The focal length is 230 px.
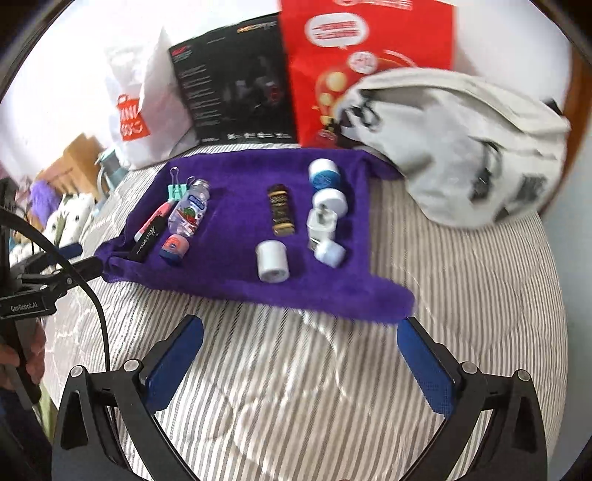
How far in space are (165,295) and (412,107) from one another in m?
0.356

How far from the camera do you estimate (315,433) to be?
148mm

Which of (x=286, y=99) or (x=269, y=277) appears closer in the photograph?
(x=269, y=277)

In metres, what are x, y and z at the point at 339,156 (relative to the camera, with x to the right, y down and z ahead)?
(0.051, -0.127, 0.284)

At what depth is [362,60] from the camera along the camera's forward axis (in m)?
0.206

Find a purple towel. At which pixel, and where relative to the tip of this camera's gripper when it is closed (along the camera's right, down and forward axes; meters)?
(241,178), offset (-0.092, -0.148, 0.196)

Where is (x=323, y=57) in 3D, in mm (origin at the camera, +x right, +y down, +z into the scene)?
(29, -254, 216)

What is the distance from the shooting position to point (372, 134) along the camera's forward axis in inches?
8.77

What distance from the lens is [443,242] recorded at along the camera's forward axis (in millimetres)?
237

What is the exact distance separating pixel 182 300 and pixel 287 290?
0.134 meters

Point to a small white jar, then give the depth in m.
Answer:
(273, 261), 0.211 m

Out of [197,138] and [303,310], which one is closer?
[303,310]

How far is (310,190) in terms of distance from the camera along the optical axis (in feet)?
0.961

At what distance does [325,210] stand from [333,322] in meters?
0.114

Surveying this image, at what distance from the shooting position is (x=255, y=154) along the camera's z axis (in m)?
0.309

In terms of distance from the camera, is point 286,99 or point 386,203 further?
point 286,99

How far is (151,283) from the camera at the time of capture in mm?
233

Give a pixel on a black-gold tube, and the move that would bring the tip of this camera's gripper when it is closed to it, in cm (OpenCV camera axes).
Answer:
(281, 215), offset (-2.4, -7.9, 13.5)

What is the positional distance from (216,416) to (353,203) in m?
0.280

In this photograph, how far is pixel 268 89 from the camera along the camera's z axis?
0.954 feet
